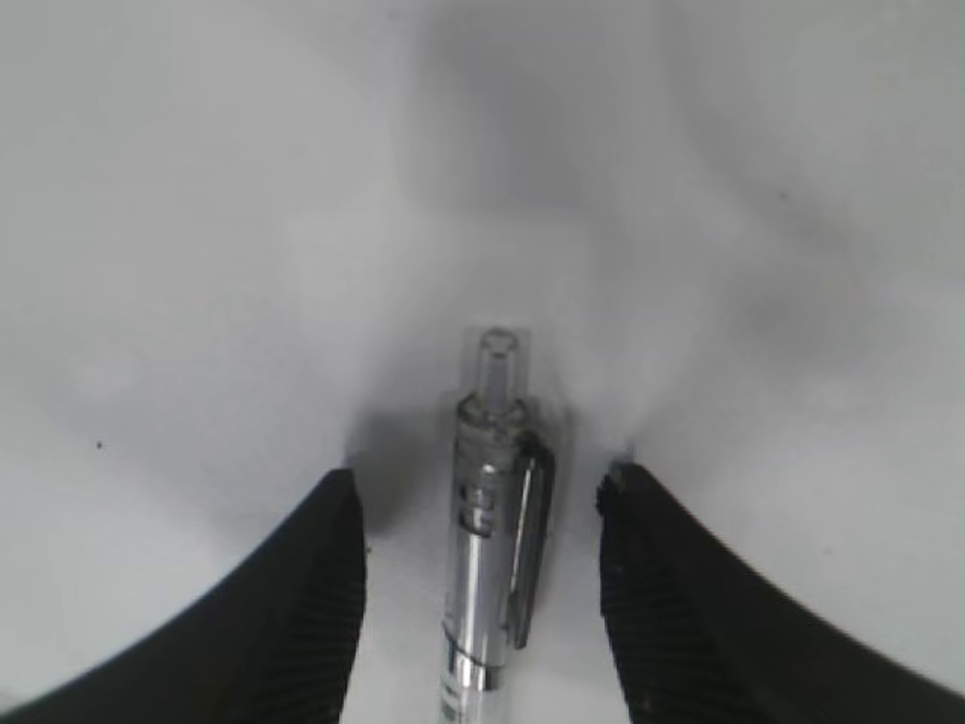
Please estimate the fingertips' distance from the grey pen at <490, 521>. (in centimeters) 0.9 cm
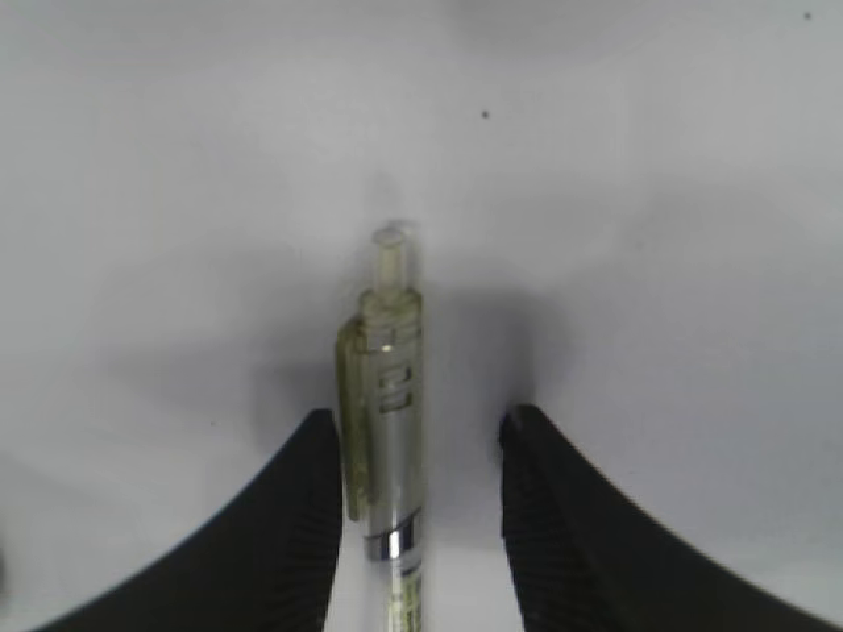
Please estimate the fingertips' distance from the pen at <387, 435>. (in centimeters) 0.9 cm
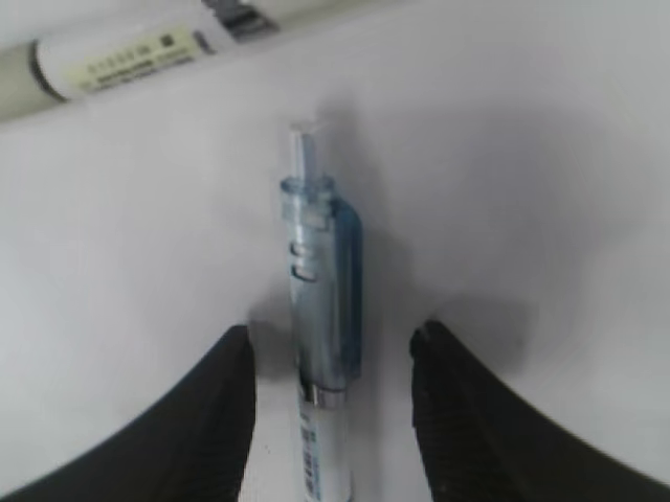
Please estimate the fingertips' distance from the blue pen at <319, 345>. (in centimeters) 1.2 cm
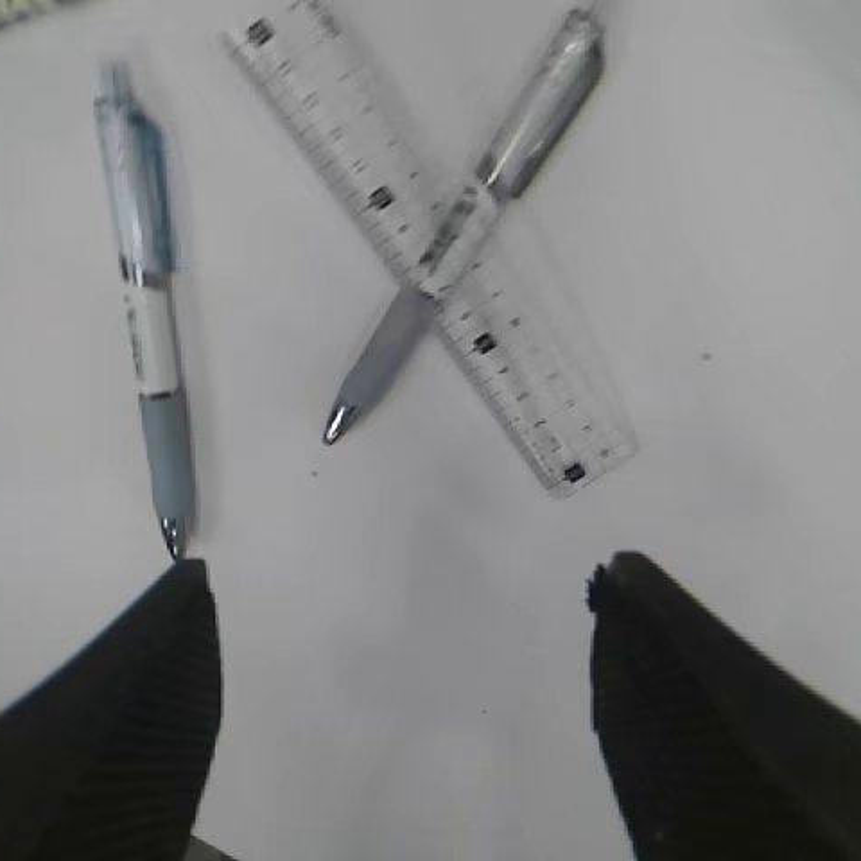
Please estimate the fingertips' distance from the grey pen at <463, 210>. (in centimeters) 14.2 cm
